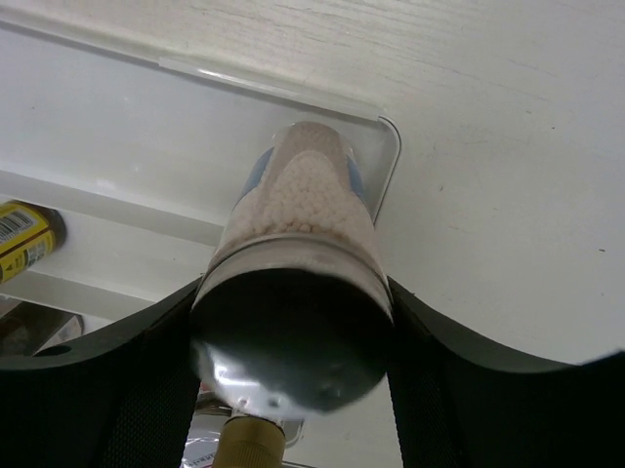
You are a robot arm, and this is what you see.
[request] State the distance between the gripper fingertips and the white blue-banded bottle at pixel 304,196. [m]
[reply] 0.037 meters
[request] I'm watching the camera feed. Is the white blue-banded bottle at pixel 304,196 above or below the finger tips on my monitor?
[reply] above
